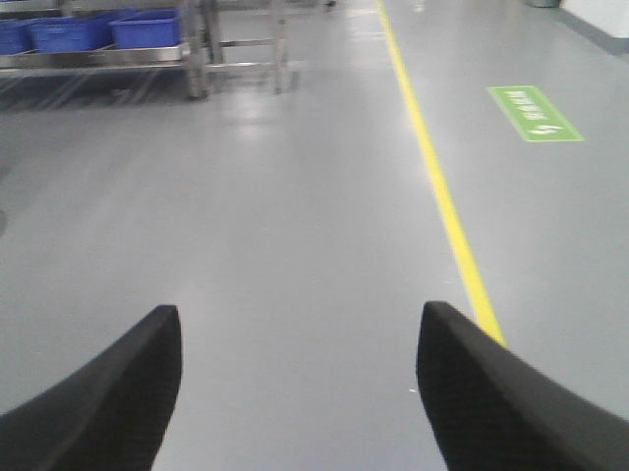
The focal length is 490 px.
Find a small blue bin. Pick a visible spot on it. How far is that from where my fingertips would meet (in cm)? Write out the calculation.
Where the fingertips would meet: pixel (303, 335), depth ≈ 12.0 cm
Small blue bin: pixel (153, 28), depth ≈ 274.5 cm
Forward = object depth - fingertip depth = 274.5 - 12.0 = 262.5 cm
Right of the fingertips ≈ -83.3 cm
Down from the fingertips ≈ -107.4 cm
Distance = √(forward² + right² + down²) = √(262.5² + (-83.3)² + (-107.4)²) = 295.6 cm
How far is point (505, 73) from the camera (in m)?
3.164
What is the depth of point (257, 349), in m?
1.382
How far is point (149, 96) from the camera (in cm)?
314.0
